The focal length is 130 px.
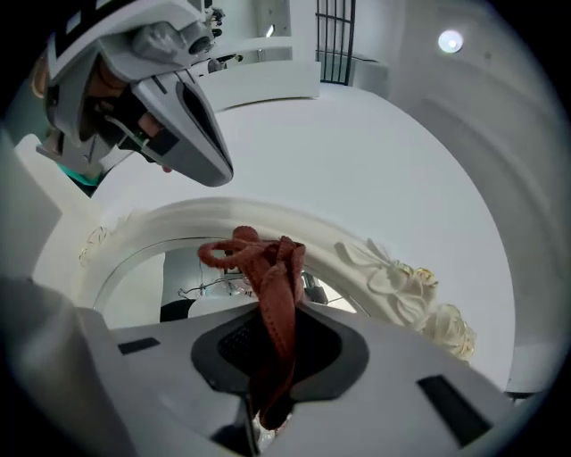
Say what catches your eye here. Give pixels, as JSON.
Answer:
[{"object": "cloth", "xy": [260, 260]}]

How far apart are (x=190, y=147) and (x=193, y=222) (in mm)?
115

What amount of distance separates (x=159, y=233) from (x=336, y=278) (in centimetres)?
24.8

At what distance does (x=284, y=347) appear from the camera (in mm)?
69

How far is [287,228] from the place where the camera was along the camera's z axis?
140mm

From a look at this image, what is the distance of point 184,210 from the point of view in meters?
0.164

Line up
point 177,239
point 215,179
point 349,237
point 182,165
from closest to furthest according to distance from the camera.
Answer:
1. point 182,165
2. point 215,179
3. point 349,237
4. point 177,239

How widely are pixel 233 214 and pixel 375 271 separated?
16.1 centimetres

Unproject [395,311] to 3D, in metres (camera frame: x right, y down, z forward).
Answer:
(0.098, 0.071, 0.090)

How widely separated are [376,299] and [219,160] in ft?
0.581

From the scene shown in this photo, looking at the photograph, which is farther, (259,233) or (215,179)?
(259,233)

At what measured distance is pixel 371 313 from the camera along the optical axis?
4.23 inches

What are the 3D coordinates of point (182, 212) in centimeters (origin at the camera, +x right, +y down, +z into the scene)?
(-14.4, -2.6, 16.2)

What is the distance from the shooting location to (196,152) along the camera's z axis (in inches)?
2.71

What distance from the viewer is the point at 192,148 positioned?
0.065m

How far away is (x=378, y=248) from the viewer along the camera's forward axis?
115mm

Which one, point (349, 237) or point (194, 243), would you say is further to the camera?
point (194, 243)

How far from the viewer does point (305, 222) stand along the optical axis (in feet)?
0.466
